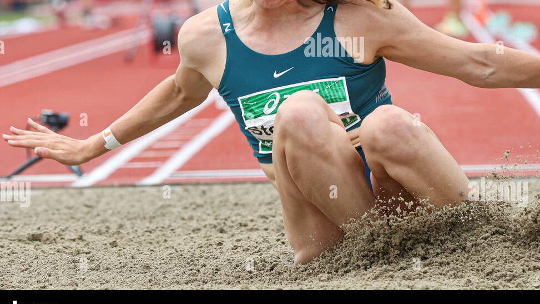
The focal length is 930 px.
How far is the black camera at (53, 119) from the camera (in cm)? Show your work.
Edges: (38, 117), (68, 124)
Actual span ≈ 16.3 cm
Span in the image = √((68 - 38)² + (124 - 117)²) = 31 px
Depth = focal length · actual span / span in the image = 930 · 16.3 / 31 = 489.0 cm
